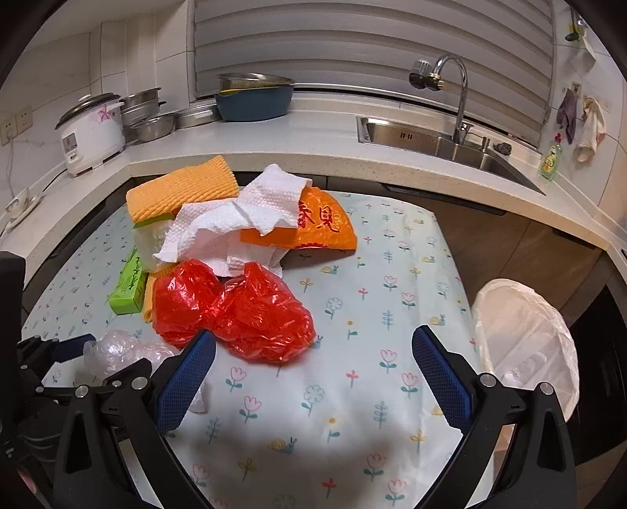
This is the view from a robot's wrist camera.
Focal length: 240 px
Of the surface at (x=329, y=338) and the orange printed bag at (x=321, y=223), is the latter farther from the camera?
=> Yes
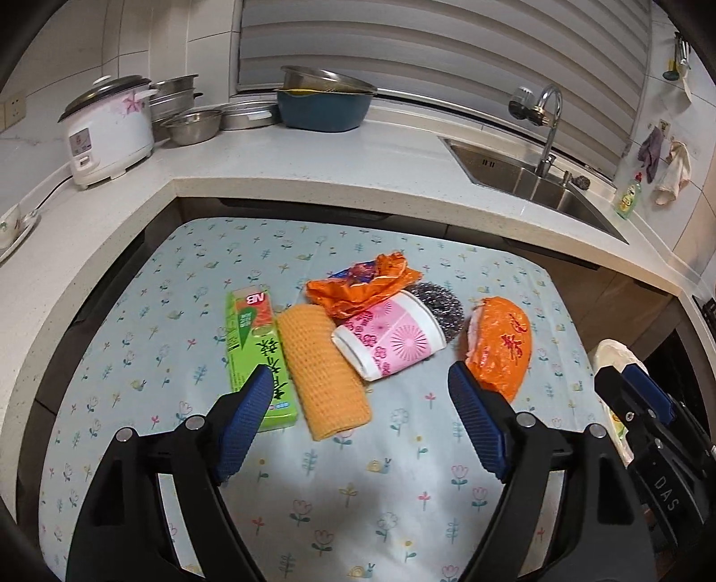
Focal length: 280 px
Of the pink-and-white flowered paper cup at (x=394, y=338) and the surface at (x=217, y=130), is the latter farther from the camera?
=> Yes
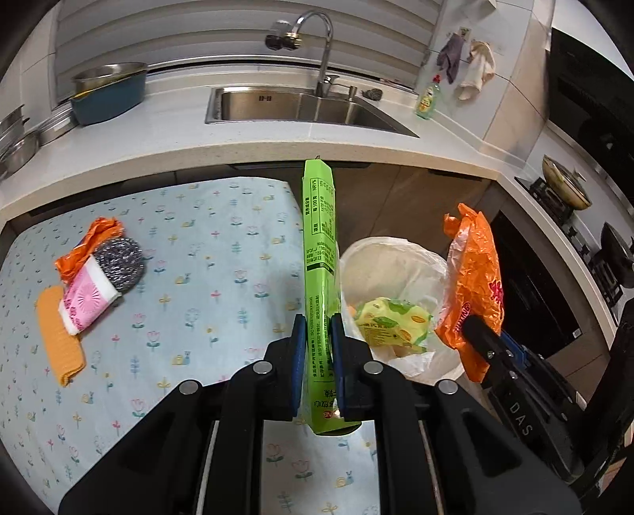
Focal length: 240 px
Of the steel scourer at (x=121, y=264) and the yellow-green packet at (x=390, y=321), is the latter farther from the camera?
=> Yes
